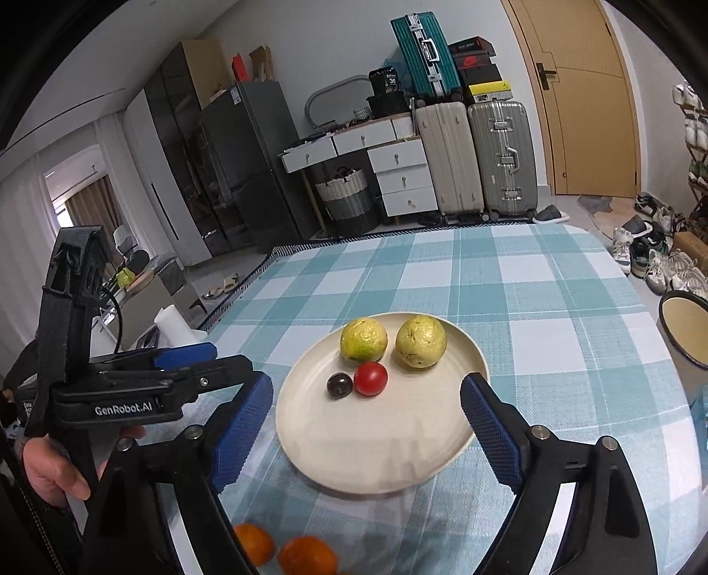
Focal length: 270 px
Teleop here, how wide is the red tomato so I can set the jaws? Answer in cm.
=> roughly 3.2 cm
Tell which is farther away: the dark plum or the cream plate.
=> the dark plum
